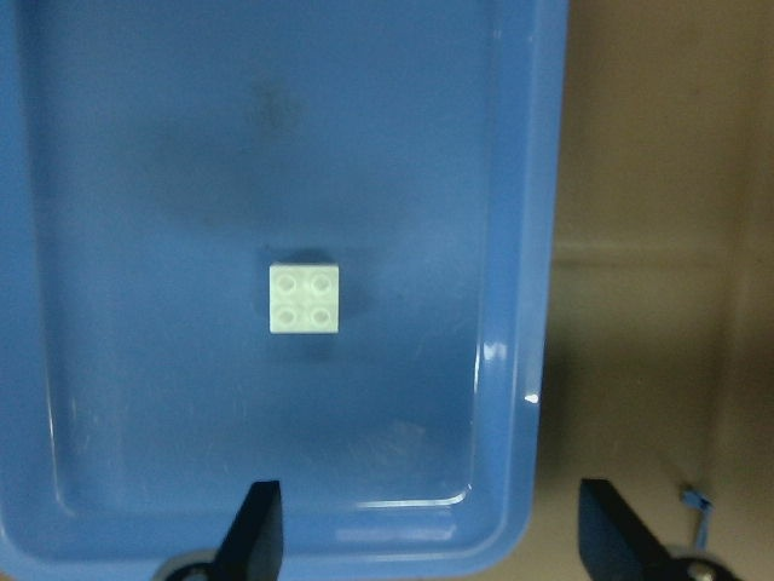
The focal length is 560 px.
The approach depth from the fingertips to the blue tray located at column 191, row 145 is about 12 cm.
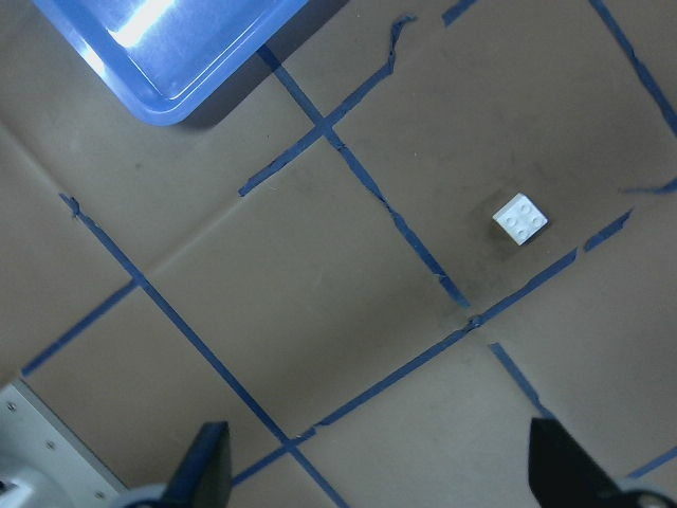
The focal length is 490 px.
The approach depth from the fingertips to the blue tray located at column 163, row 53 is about 31 cm.
